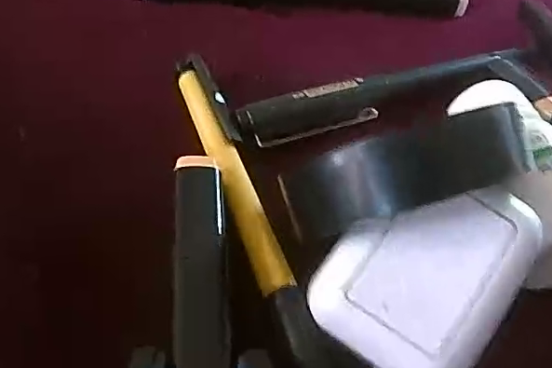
A gripper closing on the black tape roll @ (392,173) needs an opening of about 1.6 centimetres.
